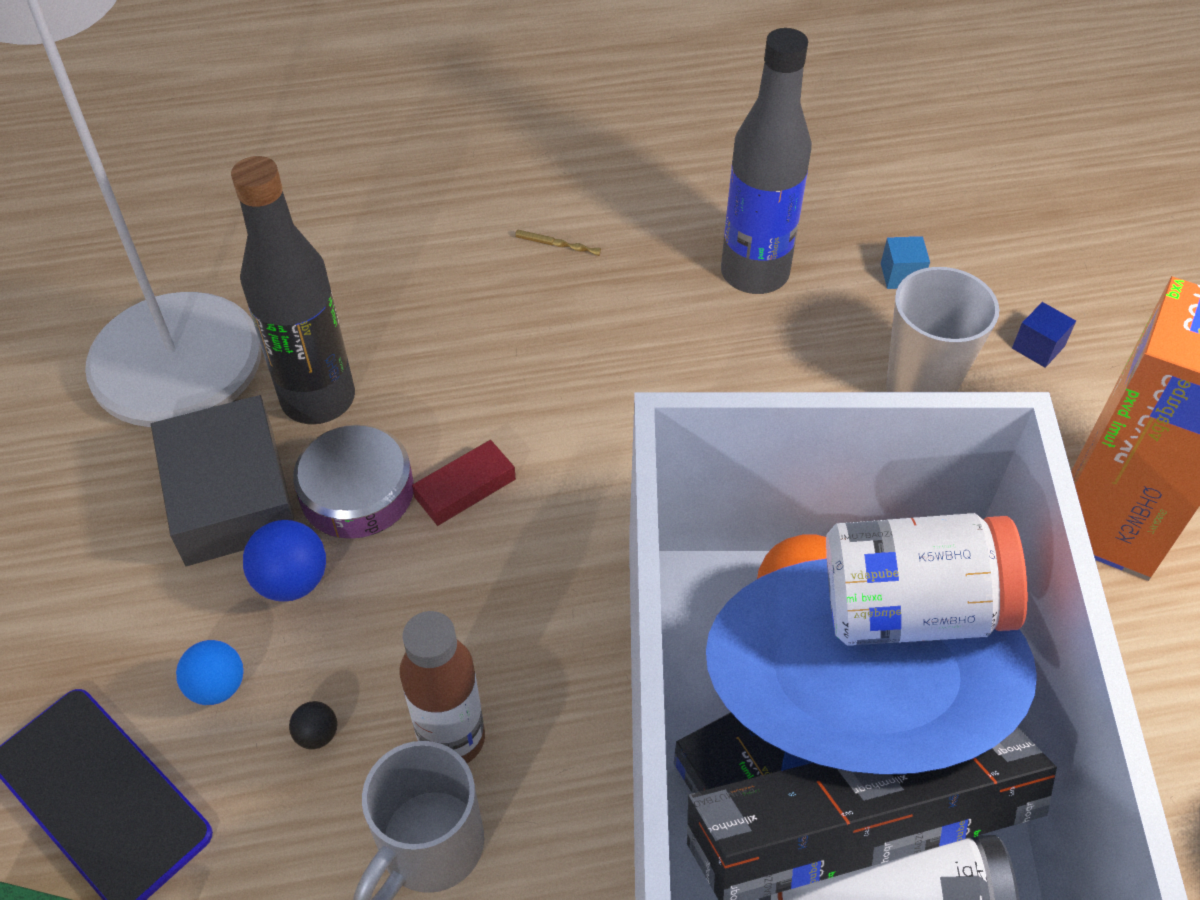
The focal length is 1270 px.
Between the box @ (219, 478) and the block @ (464, 482), the distance is 6.9 inches.
In camera coordinates, the box @ (219, 478) has a depth of 35.8 inches.
Between the point at (838, 761) and the ball @ (284, 560), the distance is 15.7 inches.
The ball @ (284, 560) appears at a camera distance of 33.8 inches.
The camera is separated from the block @ (464, 482) by 37.0 inches.
